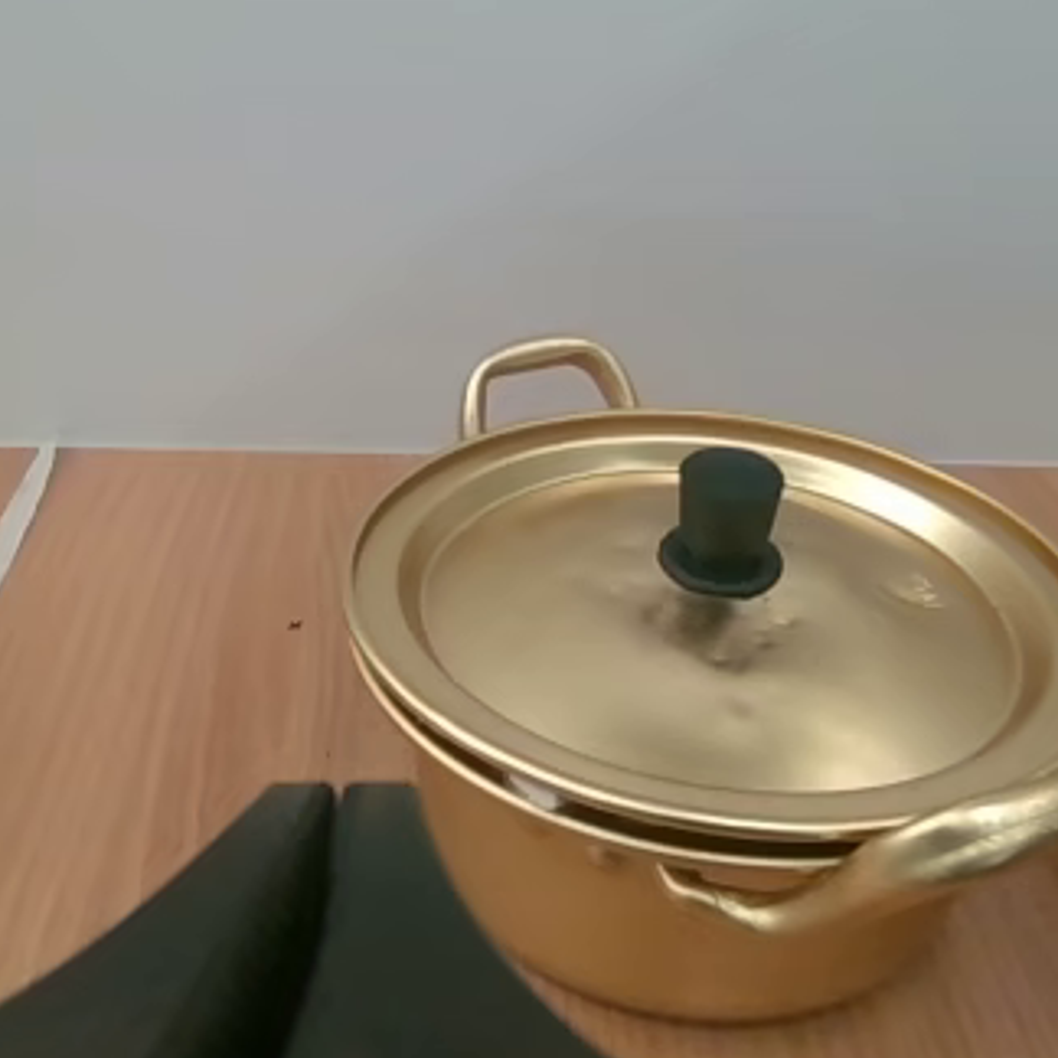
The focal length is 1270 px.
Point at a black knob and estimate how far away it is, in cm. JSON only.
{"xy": [720, 556], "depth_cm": 28.0}
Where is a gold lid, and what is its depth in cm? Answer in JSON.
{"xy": [922, 664], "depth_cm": 26.9}
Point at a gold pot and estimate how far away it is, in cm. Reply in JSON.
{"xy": [739, 687], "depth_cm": 25.5}
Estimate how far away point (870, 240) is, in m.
0.458
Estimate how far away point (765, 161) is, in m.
0.444
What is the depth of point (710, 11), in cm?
41.7
